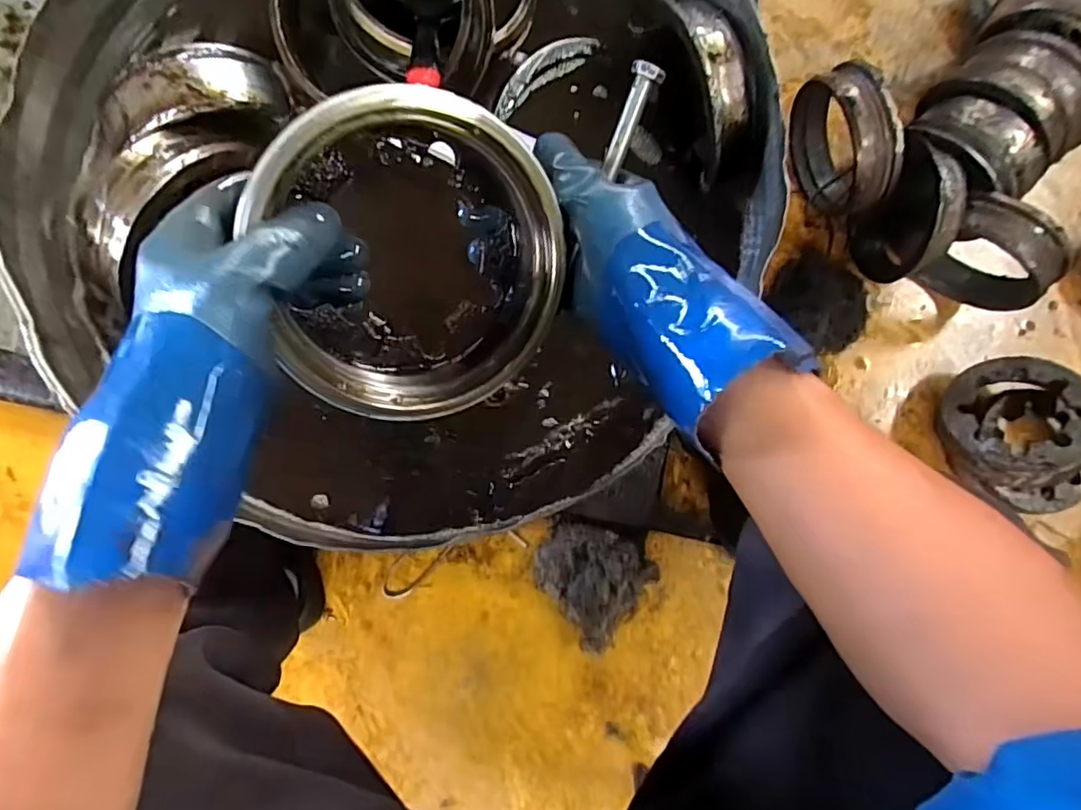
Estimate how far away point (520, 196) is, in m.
0.305
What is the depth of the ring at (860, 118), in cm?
81.3
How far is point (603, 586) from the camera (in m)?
0.755
